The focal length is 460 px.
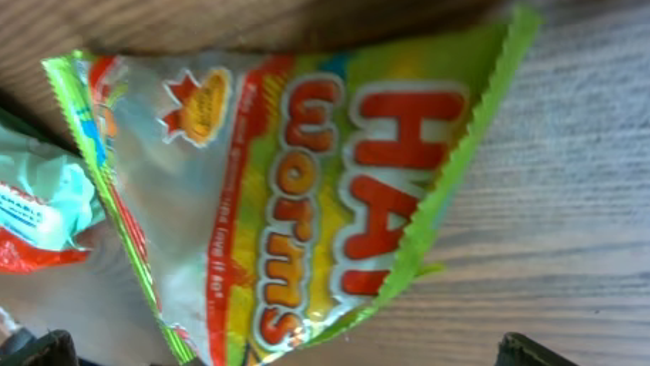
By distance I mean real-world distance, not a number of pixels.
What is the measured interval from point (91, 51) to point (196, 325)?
4.91 inches

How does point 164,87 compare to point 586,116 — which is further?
point 164,87

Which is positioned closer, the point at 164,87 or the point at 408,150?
the point at 408,150

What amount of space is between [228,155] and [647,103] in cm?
10.4

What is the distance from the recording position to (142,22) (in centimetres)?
16.0

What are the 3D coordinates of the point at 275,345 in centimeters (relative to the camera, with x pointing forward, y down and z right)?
(11.4, 4.0, -1.3)

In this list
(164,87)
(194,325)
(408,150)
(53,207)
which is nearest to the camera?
(408,150)

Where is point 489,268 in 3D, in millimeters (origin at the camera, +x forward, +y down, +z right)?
(173, 31, 59)

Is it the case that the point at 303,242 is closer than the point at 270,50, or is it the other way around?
the point at 303,242

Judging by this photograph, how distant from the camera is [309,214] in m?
0.111

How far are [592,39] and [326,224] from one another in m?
0.073

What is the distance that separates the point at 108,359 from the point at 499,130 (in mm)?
597

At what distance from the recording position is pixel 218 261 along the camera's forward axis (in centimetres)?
12.1

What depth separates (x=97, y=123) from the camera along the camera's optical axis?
16.3cm

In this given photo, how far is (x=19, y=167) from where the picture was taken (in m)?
0.214

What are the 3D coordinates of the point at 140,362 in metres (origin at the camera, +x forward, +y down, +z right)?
(0.507, 0.205, -0.212)

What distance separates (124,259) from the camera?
0.317m

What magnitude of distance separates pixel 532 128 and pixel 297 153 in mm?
65

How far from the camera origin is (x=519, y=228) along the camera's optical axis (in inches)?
6.09

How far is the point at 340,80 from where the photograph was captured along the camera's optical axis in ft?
0.374

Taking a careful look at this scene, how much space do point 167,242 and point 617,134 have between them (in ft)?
0.410

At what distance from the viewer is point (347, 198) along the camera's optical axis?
0.107 meters

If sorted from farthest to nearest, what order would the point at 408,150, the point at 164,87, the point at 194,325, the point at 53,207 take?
the point at 53,207 > the point at 164,87 > the point at 194,325 > the point at 408,150
